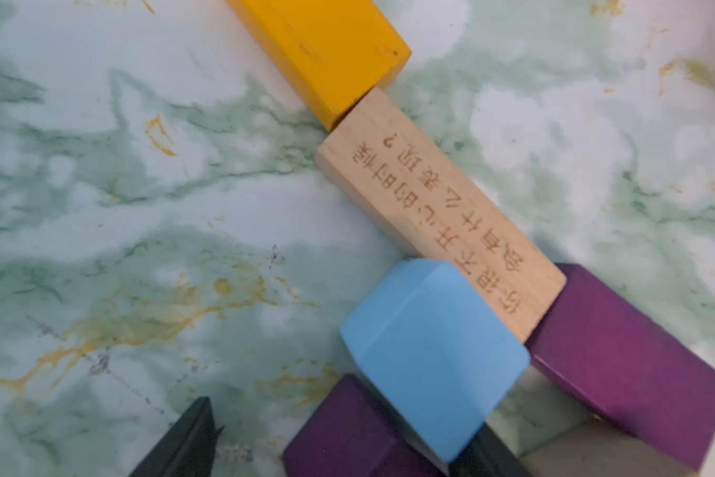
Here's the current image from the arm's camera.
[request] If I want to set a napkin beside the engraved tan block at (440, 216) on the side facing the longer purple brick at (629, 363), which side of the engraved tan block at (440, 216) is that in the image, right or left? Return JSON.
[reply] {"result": "right"}
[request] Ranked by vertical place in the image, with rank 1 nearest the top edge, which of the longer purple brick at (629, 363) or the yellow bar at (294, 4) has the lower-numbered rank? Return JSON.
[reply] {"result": "the yellow bar"}
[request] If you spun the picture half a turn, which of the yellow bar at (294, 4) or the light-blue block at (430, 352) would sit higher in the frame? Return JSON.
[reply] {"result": "the light-blue block"}
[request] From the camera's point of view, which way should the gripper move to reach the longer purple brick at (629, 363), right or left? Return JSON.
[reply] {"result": "right"}
